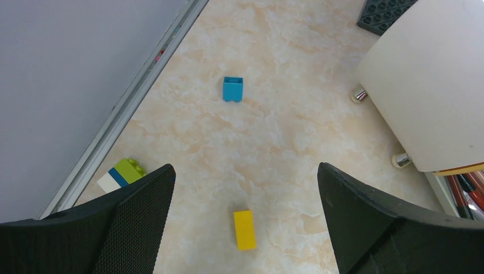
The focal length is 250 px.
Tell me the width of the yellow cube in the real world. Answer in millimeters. The estimated width of the yellow cube is 25 mm.
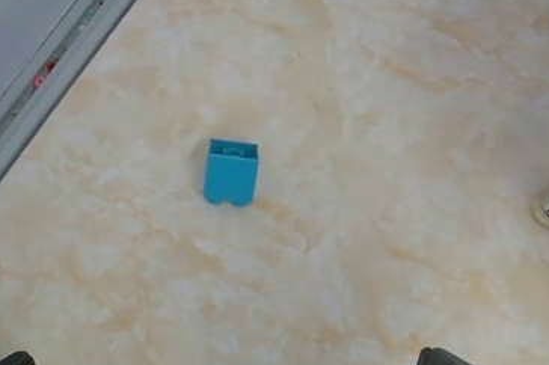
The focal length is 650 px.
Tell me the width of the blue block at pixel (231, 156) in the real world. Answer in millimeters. The estimated width of the blue block at pixel (231, 156) is 29 mm.
